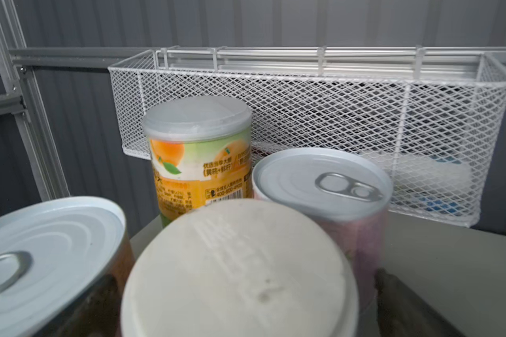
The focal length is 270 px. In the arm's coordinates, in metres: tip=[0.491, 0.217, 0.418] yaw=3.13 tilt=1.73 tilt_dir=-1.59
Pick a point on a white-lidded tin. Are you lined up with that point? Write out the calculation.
White-lidded tin: pixel (237, 288)
Spot straight below the gripper: (246, 289)
Offset right in the image ≈ -0.003 m
Offset up in the image ≈ -0.019 m
Image right, in the arm's axes = (cos(yaw), sin(yaw)) = (cos(3.13), sin(3.13)) = (-1.000, 0.012)
Image up, in the arm's axes = (-sin(yaw), cos(yaw)) = (-0.012, -1.000)
Move = offset right * image right + offset up * image up = -0.003 * (-1.000, 0.012) + (-0.019) * (-0.012, -1.000) = (0.003, 0.019) m
Goal = tip + move = (0.491, 0.217) + (0.003, 0.019) = (0.494, 0.236) m
Length of the move = sqrt(0.003^2 + 0.019^2) = 0.019 m
Lined up (within 0.02 m)? 0.019 < 0.02, so yes
